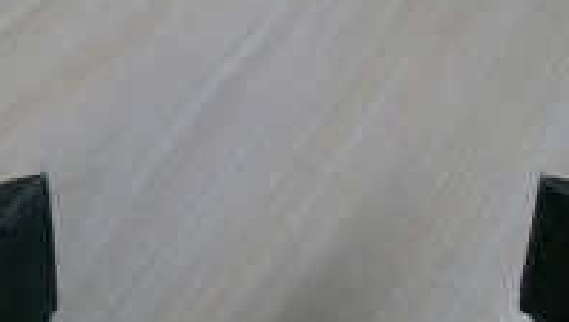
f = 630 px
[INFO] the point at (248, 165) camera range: 17.0 centimetres
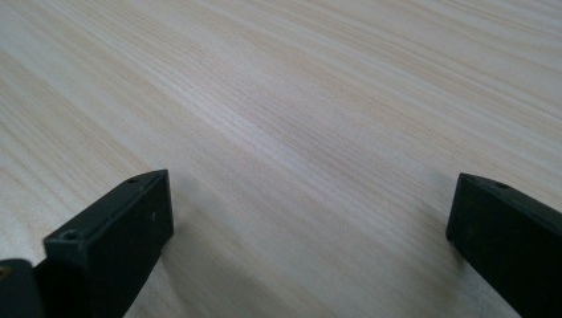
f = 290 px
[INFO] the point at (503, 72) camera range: 12.9 centimetres
